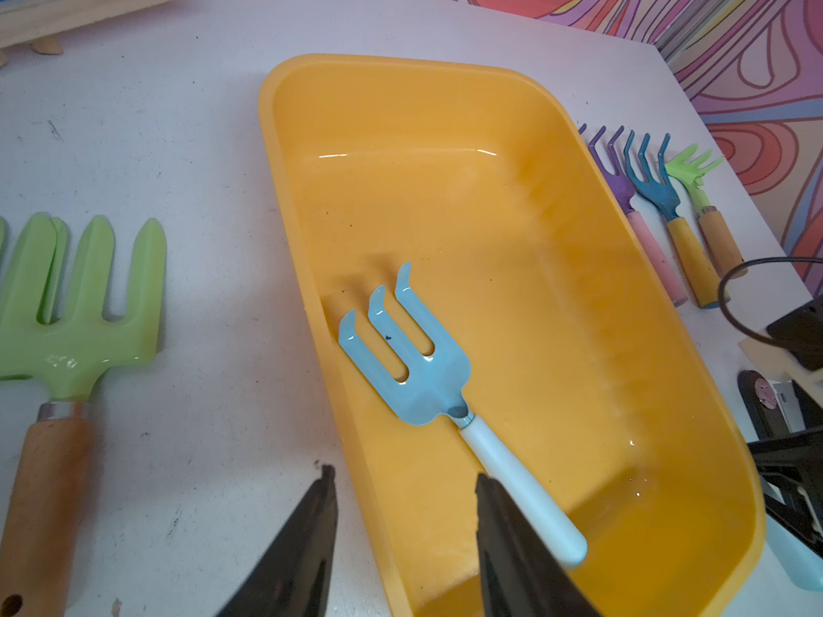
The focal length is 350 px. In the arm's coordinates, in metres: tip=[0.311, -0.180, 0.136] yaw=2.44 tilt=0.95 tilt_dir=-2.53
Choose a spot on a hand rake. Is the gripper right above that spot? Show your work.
Hand rake: at (422, 368)
Where the gripper would land: (332, 487)
Gap right in the picture ≈ 0.054 m
Gap up in the picture ≈ 0.068 m
Picture right, in the arm's axes = (cos(yaw), sin(yaw)) = (cos(2.44), sin(2.44)) = (-0.764, 0.645)
Picture up, in the arm's axes = (-sin(yaw), cos(yaw)) = (-0.645, -0.764)
Move = gap right × picture right + gap up × picture up = 0.054 × (-0.764, 0.645) + 0.068 × (-0.645, -0.764) = (-0.085, -0.017) m
Goal = tip + move = (0.311, -0.180) + (-0.085, -0.017) = (0.226, -0.197) m
Length of the move = √((-0.085)² + (-0.017)²) = 0.087 m
Lined up (within 0.02 m)? 0.087 ≥ 0.02, so no
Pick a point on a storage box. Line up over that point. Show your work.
Storage box: at (442, 67)
Where the gripper would land: (332, 487)
Gap right in the picture ≈ 0.045 m
Gap up in the picture ≈ 0.261 m
Picture right, in the arm's axes = (cos(yaw), sin(yaw)) = (cos(2.44), sin(2.44)) = (-0.764, 0.645)
Picture up, in the arm's axes = (-sin(yaw), cos(yaw)) = (-0.645, -0.764)
Move = gap right × picture right + gap up × picture up = 0.045 × (-0.764, 0.645) + 0.261 × (-0.645, -0.764) = (-0.203, -0.170) m
Goal = tip + move = (0.311, -0.180) + (-0.203, -0.170) = (0.108, -0.350) m
Length of the move = √((-0.203)² + (-0.170)²) = 0.265 m
Already lined up (within 0.02 m)? 0.265 ≥ 0.02, so no
